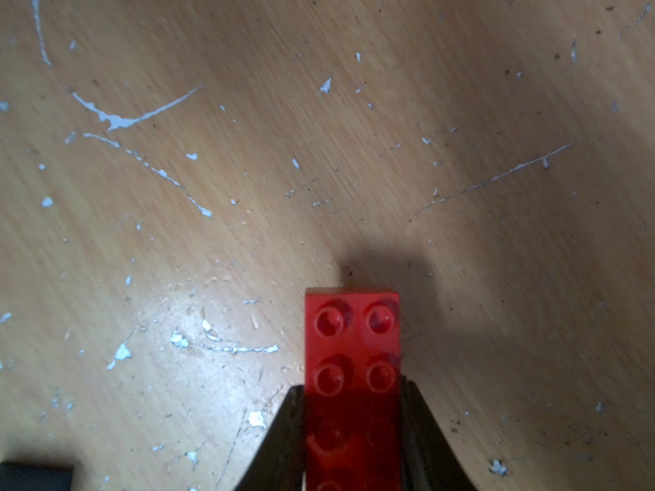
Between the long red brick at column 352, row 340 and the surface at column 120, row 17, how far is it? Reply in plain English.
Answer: The surface at column 120, row 17 and the long red brick at column 352, row 340 sit about 0.171 meters from each other.
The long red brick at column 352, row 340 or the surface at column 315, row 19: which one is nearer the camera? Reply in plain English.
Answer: Of the surface at column 315, row 19 and the long red brick at column 352, row 340, the one nearer the lens is the long red brick at column 352, row 340.
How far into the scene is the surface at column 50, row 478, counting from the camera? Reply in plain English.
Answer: The surface at column 50, row 478 lies at roughly 0.125 meters from the camera.
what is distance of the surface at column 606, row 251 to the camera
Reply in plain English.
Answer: In this image, the depth of the surface at column 606, row 251 is roughly 0.129 meters.
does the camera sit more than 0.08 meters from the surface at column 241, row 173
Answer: Yes
